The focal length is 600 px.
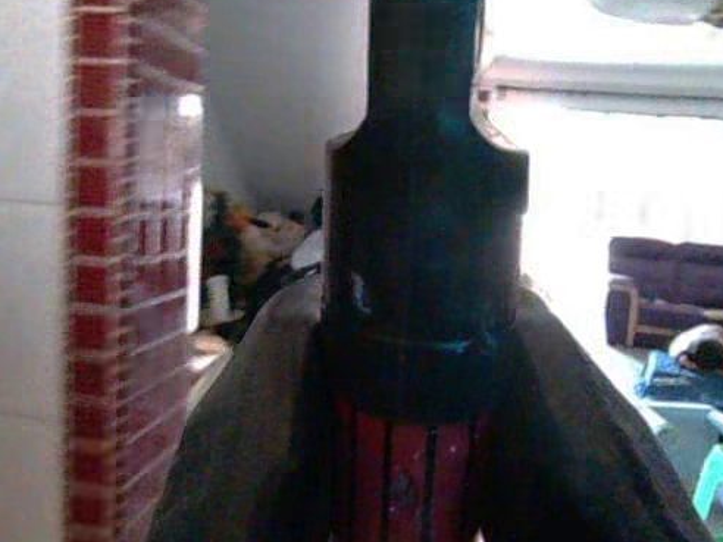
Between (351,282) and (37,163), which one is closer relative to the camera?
(351,282)

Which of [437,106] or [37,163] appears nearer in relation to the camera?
[437,106]

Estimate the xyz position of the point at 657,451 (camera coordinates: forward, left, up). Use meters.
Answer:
(0.064, -0.031, -0.019)

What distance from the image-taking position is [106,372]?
612mm

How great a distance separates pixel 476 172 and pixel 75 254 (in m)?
0.620

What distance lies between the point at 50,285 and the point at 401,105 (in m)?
0.643

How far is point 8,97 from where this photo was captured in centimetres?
59.9

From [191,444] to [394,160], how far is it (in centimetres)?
3.6

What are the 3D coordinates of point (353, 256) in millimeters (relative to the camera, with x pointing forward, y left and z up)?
(65, 1, 2)

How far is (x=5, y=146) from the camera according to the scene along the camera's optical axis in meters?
0.608

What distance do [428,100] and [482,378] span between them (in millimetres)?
30

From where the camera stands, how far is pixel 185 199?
72.3 cm

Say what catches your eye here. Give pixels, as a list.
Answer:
- sofa (681,278)

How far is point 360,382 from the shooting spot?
67mm

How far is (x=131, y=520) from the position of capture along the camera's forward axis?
0.681m

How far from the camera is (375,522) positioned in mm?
72

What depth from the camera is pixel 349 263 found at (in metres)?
0.066
